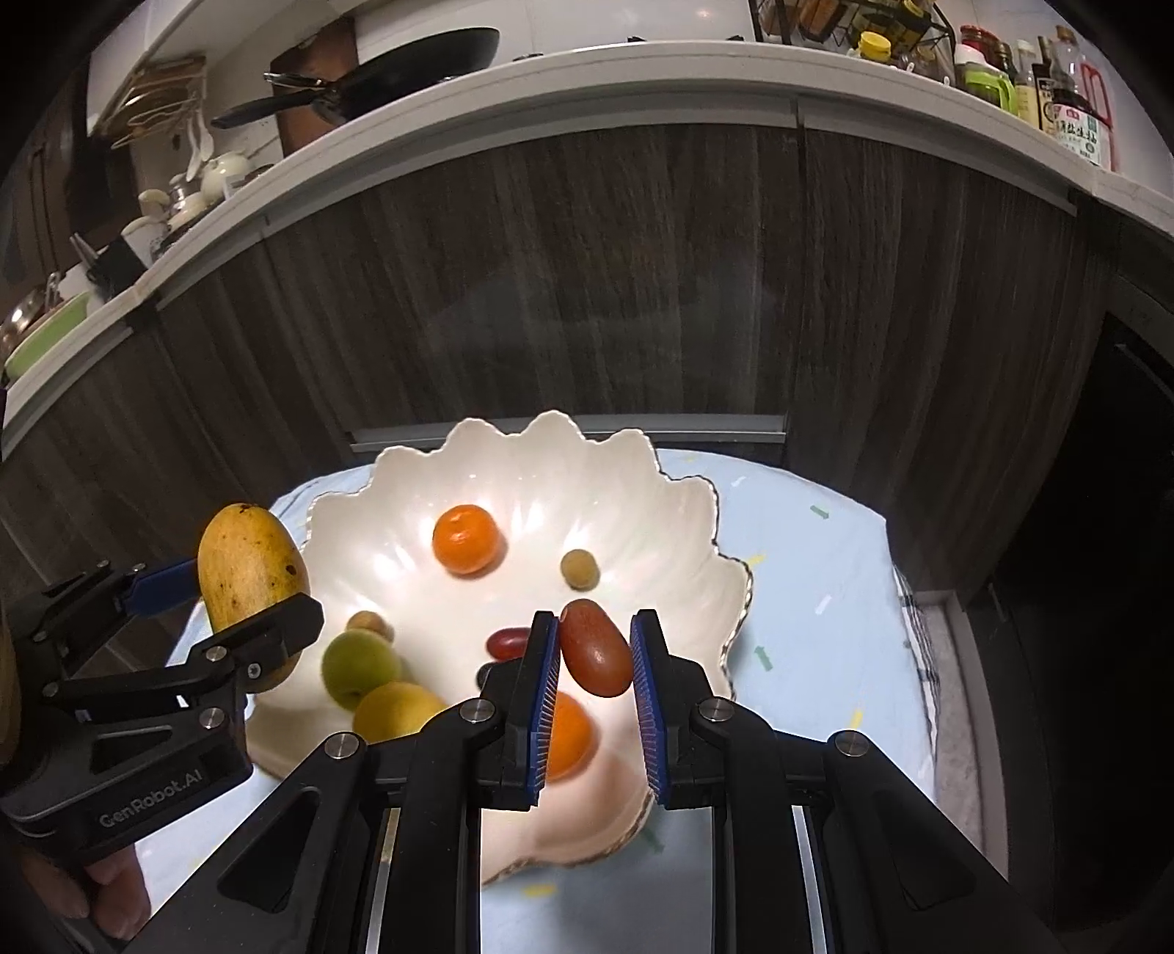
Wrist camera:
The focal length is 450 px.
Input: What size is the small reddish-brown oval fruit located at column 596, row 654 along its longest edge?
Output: 27 mm
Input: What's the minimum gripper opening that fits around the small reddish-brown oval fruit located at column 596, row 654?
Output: 17 mm
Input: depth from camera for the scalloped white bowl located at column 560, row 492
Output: 295 mm
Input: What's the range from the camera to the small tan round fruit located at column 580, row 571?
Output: 262 mm
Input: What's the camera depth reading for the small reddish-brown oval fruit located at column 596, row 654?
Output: 109 mm
